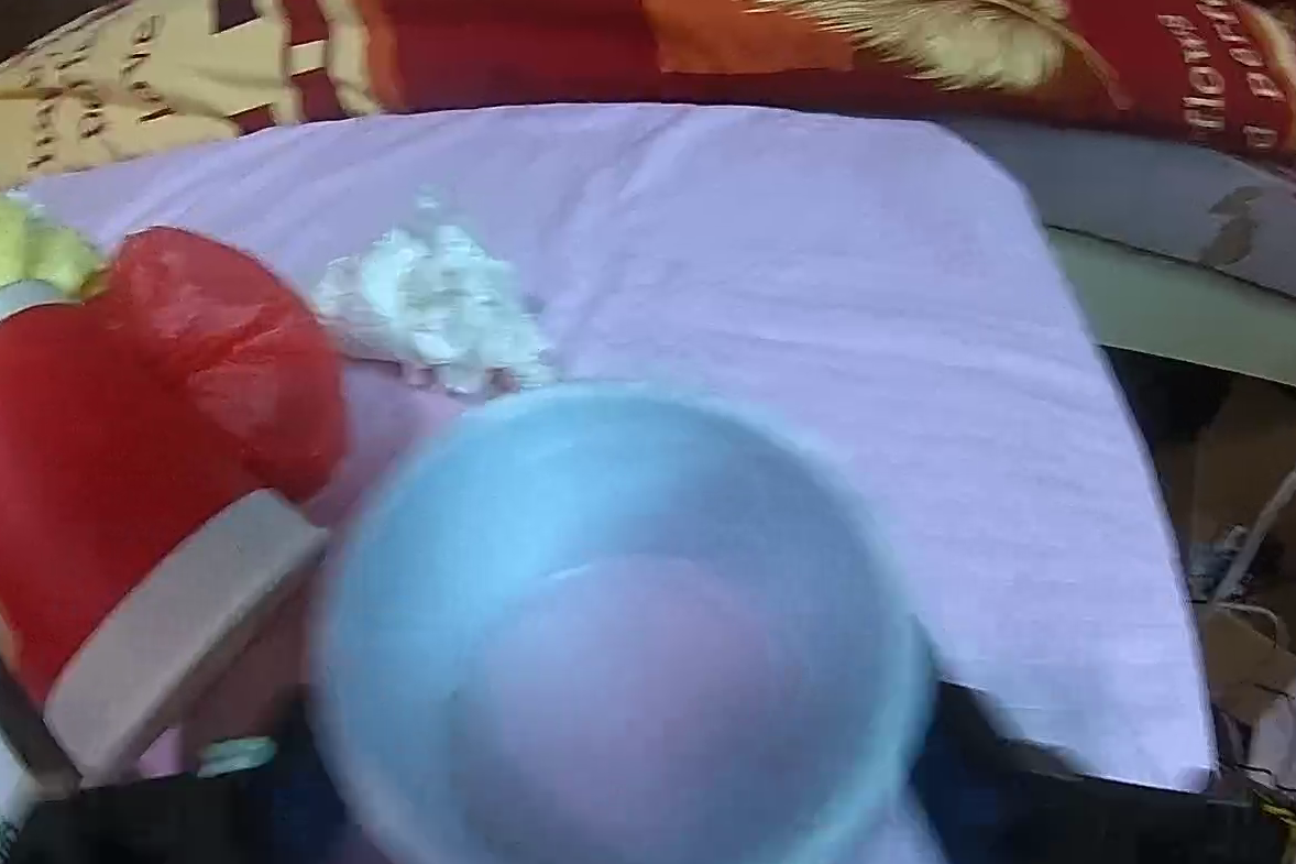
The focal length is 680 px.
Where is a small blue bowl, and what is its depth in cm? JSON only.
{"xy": [616, 660], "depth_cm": 13.2}
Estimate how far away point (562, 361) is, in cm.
19.2
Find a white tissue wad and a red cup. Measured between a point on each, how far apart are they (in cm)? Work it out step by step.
White tissue wad: at (440, 308), depth ≈ 17.3 cm
Red cup: at (77, 484), depth ≈ 7.9 cm
Difference in the image plane ≈ 5.5 cm
Depth difference = 17.3 − 7.9 = 9.4 cm
Total distance = √(difference in the image plane² + depth difference²) = √(5.5² + 9.4²) = 10.9 cm
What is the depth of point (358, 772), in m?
0.074
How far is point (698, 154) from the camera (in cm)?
27.8
